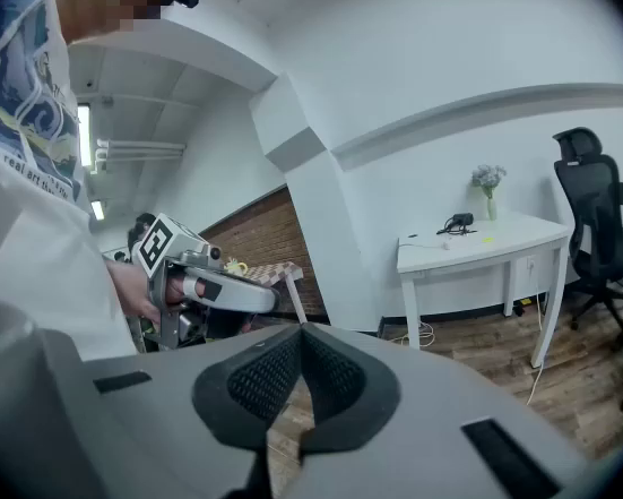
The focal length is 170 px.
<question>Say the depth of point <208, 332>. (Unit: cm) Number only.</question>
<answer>19.4</answer>
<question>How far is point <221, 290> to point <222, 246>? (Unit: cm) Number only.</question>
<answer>247.7</answer>
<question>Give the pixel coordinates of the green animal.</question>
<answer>Not in frame</answer>
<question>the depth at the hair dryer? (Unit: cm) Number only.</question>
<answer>87.1</answer>
